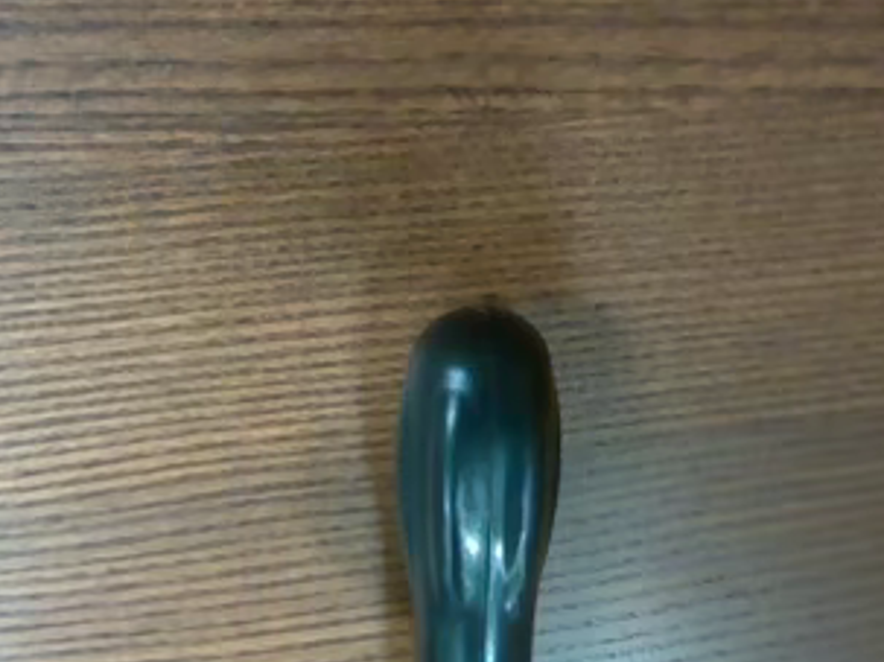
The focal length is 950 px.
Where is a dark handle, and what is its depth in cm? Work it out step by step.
Pixel: (477, 441)
Endpoints: (406, 559), (541, 559)
Apparent size = 541 - 406 = 135 px
Real size: about 1.9 cm
Distance = focal length * real size / apparent size = 950 * 1.9 / 135 = 13.4 cm
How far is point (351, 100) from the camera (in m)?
0.133
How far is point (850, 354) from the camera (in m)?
0.150
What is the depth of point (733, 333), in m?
0.147
